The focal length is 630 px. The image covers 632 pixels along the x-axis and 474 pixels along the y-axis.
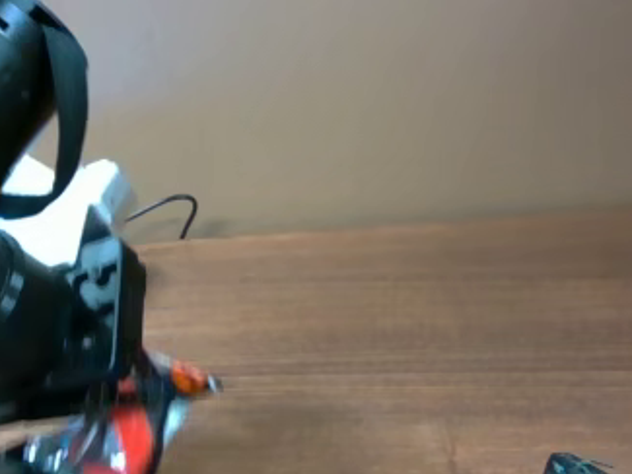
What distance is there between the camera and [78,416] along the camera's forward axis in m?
0.258

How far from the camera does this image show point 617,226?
23.51 inches

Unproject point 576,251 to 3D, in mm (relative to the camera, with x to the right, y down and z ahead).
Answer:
(215, 13, 560)

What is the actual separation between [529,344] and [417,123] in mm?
253

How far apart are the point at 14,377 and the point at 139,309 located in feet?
0.184

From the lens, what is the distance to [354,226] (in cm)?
65.4

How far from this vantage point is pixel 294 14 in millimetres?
569

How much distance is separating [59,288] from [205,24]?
39.2cm

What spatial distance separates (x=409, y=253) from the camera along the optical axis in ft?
1.889

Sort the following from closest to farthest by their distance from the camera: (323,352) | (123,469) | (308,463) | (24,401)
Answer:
(24,401) → (123,469) → (308,463) → (323,352)

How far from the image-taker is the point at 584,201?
2.128 ft

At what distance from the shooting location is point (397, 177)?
63.4cm

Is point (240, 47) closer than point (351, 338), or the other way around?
point (351, 338)

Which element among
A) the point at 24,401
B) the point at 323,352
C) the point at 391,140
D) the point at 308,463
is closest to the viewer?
the point at 24,401

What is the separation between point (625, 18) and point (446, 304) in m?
0.302

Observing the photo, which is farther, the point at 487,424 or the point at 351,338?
the point at 351,338

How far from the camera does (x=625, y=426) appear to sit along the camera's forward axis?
14.45 inches

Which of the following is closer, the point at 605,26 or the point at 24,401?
the point at 24,401

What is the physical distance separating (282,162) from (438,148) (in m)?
0.149

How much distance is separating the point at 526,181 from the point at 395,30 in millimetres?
195

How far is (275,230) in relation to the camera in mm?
654

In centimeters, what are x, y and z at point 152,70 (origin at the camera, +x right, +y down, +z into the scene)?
(-15.5, -15.7, 58.5)

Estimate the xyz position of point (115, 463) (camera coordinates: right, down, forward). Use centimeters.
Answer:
(-8.9, 10.1, 27.0)
